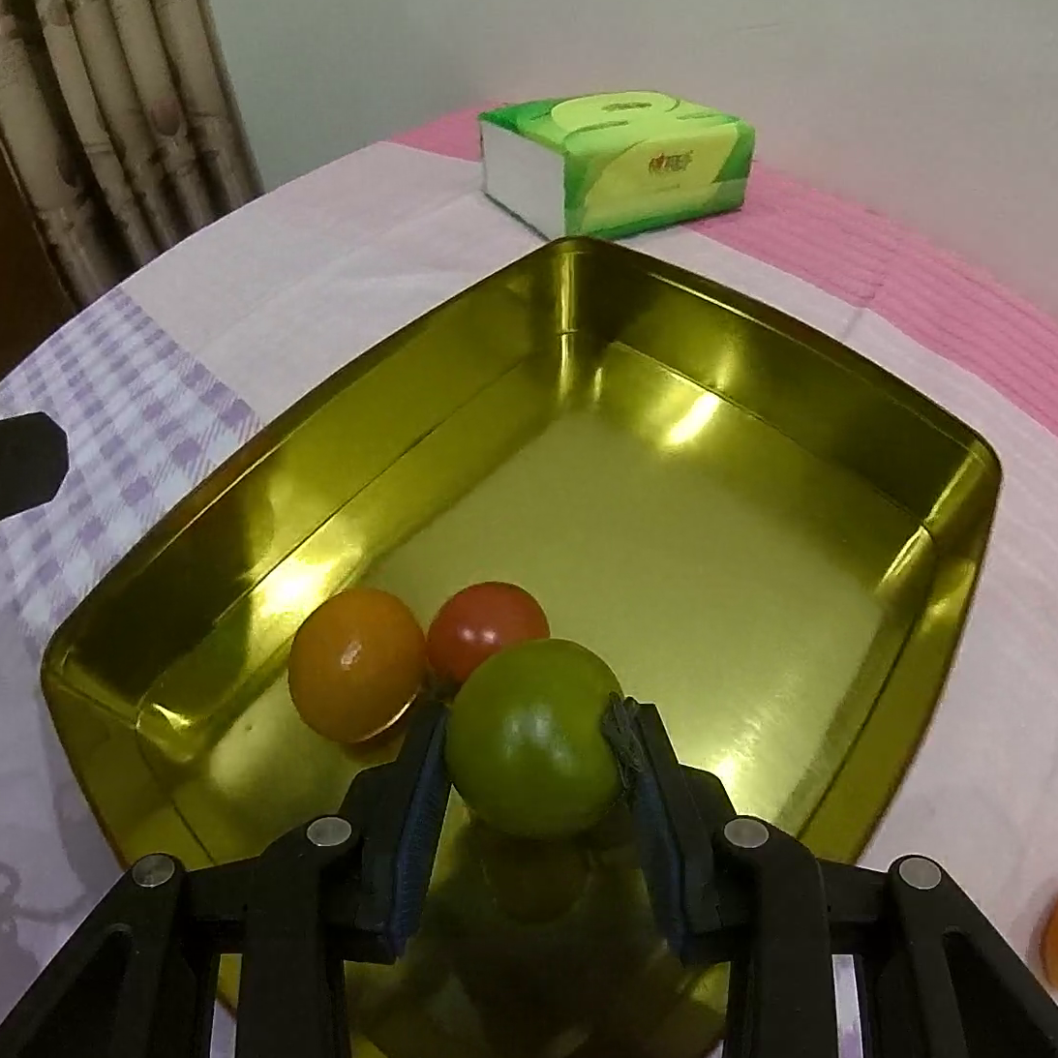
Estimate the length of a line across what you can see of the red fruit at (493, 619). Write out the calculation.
Physical size ≈ 3.1 cm
Endpoints: (426, 657), (534, 597)
Apparent size = √((534 - 426)² + (657 - 597)²) = 124 px
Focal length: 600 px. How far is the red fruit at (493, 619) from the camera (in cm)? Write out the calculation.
Depth = focal length · physical size / apparent size = 600 · 3.1 / 124 = 15.0 cm
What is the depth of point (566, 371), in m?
0.227
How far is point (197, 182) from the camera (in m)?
0.794
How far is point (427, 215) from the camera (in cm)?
31.4
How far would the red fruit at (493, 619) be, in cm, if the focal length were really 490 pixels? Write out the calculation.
Depth = focal length · physical size / apparent size = 490 · 3.1 / 124 = 12.2 cm
